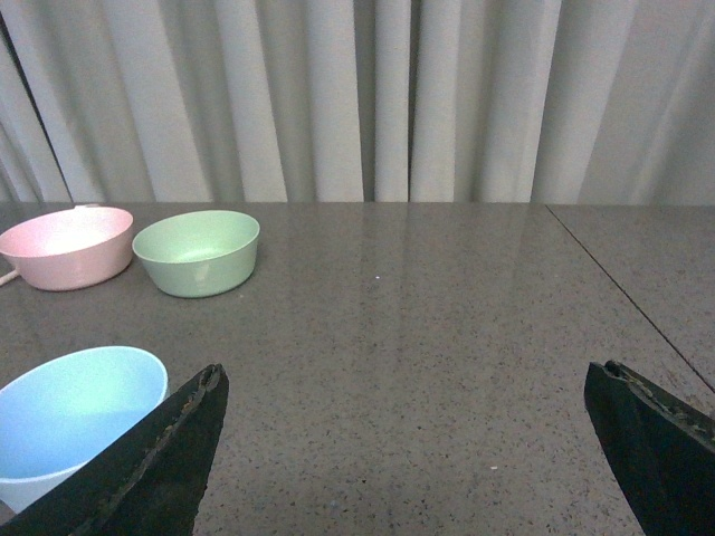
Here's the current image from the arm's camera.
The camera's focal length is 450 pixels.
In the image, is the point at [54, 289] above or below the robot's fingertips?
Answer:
In the image, the point at [54, 289] is above the robot's fingertips.
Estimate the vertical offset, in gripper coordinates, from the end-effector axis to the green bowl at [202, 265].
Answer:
Move the gripper 118 millimeters down.
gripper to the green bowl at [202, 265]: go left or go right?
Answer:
I'd say left.
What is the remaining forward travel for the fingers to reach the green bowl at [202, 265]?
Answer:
That'd be 262 millimeters.
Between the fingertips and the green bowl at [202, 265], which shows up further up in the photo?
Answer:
In the photo, the green bowl at [202, 265] appears further up.
